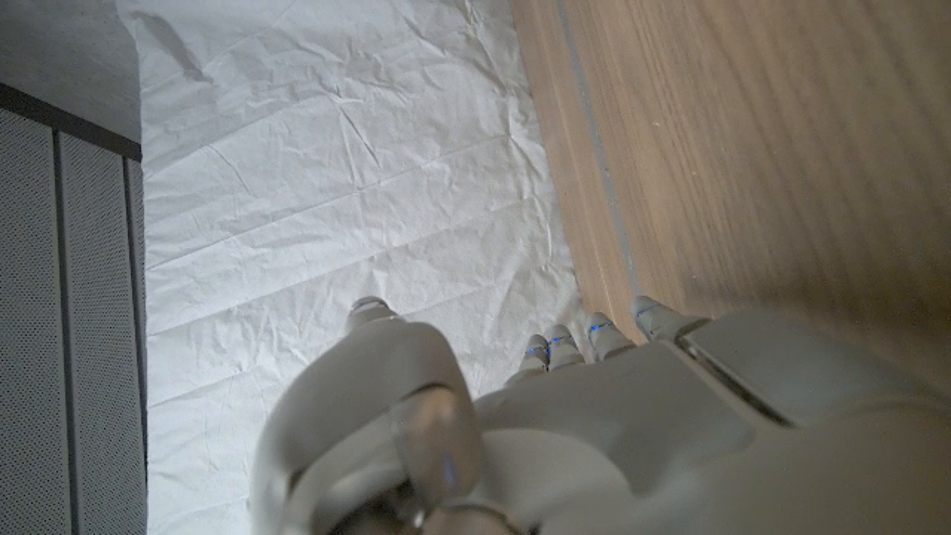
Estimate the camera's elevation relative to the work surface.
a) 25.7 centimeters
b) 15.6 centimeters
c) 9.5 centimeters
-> c
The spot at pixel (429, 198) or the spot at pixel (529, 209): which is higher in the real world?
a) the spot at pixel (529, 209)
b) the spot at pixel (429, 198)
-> b
